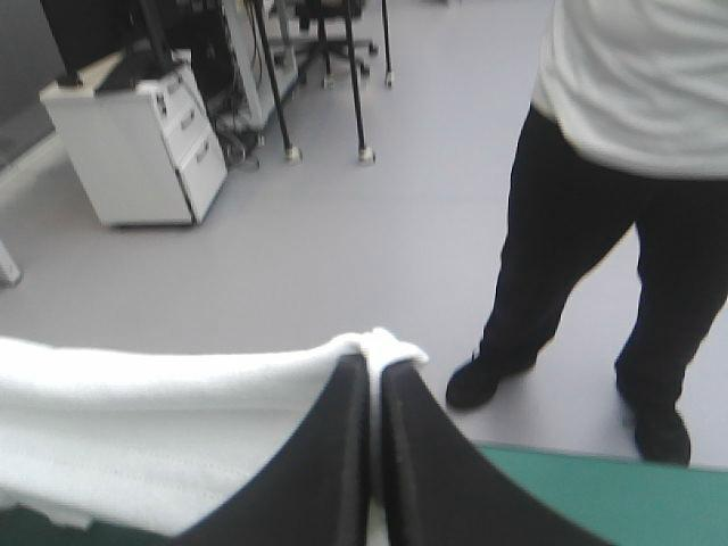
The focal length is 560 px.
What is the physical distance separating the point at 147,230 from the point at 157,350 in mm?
713

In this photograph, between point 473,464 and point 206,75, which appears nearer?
point 473,464

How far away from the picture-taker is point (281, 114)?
104.34 inches

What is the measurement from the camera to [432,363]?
1.535 m

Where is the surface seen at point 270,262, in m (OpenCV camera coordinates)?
(-0.327, 0.055, 1.984)

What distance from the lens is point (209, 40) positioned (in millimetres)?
2536

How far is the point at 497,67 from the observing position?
3309 millimetres

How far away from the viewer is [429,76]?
3293mm

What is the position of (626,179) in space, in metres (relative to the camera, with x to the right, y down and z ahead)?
(0.366, -0.094, 0.787)

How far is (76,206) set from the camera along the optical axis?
243.0 cm

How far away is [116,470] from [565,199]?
2.545 feet

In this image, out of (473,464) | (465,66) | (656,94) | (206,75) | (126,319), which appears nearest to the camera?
(473,464)

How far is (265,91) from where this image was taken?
9.469 feet

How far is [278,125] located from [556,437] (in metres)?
2.128

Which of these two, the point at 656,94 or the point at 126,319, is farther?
the point at 126,319

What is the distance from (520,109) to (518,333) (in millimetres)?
1900

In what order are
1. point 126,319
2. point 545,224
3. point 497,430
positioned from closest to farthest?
1. point 545,224
2. point 497,430
3. point 126,319

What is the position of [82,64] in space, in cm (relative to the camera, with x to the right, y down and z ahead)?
(-88.6, -57.7, 179.4)

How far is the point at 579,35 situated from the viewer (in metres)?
0.700

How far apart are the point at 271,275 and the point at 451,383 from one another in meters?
0.785

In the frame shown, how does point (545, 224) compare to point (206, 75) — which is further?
point (206, 75)

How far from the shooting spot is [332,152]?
8.676ft

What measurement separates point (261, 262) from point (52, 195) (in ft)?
3.908
